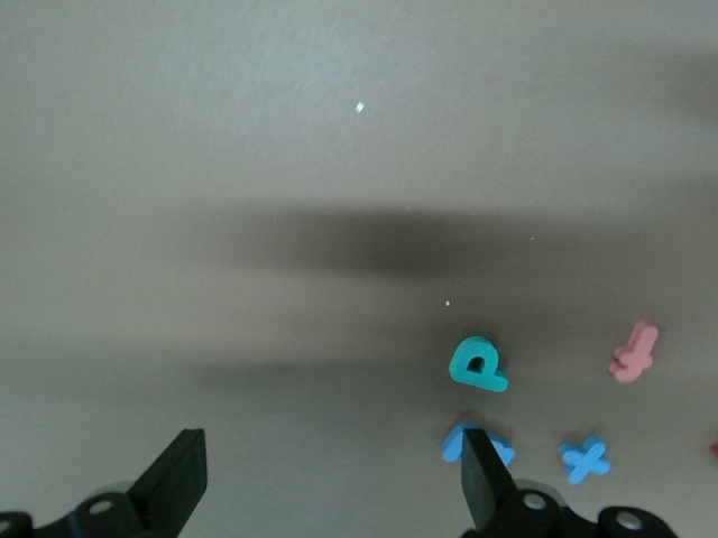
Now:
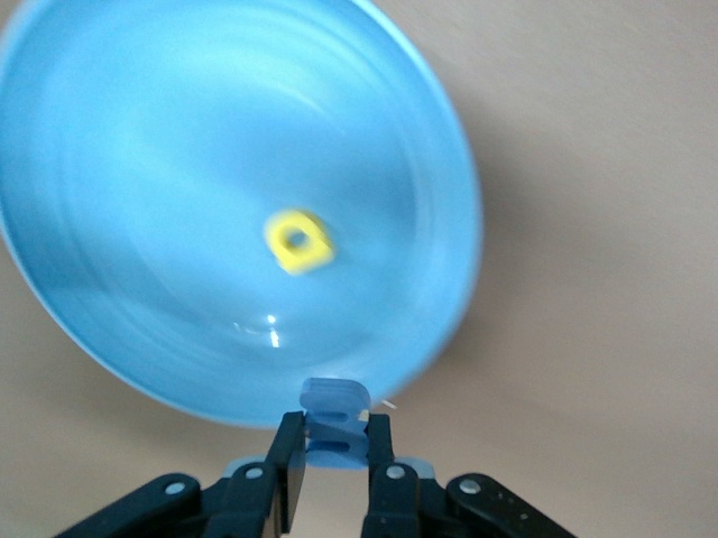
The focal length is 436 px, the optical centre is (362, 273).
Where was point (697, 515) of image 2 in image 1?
[302, 284]
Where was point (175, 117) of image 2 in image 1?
out of view
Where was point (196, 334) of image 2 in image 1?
out of view
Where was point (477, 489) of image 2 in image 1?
on the gripper
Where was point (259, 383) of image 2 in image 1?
out of view
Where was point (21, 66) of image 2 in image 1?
out of view
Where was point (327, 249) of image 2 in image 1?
out of view
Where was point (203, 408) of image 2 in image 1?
out of view
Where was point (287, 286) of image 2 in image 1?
out of view
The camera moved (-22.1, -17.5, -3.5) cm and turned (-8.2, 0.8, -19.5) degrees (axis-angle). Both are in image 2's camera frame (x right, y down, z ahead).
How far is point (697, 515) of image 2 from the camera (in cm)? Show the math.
In image 1: (302, 284)
Lens distortion: small
Without the rotation = (302, 284) rotated by (8.2, -0.8, 19.5) degrees = (306, 200)
Shift in x = 306 − 697 = -391 px
Pixels from centre = 306 − 362 = -56 px
Depth = (focal length × move right − pixels from centre × move ahead) / shift = (436 × (-22.1) − (-56) × (-3.5)) / (-391) = (-9635.6 − 196) / (-391) = -9831.6 / (-391) = 25.1 cm
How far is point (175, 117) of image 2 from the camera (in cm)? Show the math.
In image 1: out of view, so can't triangulate
Depth by eye ≈ 17.6 cm
